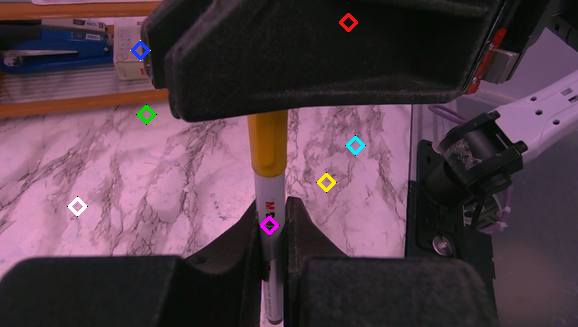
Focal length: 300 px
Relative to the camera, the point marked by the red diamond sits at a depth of 6.7cm.
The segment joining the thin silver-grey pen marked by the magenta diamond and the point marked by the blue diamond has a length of 47.1cm.
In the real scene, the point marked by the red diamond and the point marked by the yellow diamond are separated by 38.1cm, point to point.
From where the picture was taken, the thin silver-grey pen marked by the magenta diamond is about 10.1cm away.
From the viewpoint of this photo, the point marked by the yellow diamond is 44.2cm away.
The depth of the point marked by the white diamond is 36.3cm.
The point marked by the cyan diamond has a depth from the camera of 49.1cm.
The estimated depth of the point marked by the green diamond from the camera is 45.5cm.
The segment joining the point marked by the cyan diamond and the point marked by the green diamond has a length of 33.5cm.
